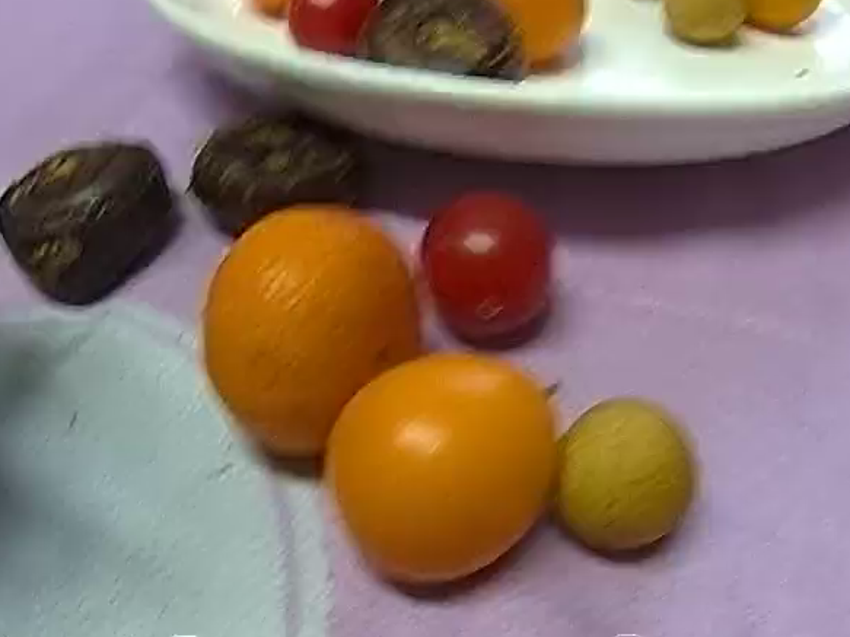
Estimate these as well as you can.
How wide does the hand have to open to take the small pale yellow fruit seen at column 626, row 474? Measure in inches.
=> About 0.9 in.
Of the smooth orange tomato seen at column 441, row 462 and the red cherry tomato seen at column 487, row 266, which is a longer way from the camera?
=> The red cherry tomato.
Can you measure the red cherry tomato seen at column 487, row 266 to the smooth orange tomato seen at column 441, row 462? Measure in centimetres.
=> About 5.7 cm.
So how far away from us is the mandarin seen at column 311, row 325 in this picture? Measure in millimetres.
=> About 148 mm.
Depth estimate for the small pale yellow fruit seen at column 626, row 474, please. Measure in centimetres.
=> About 14.3 cm.
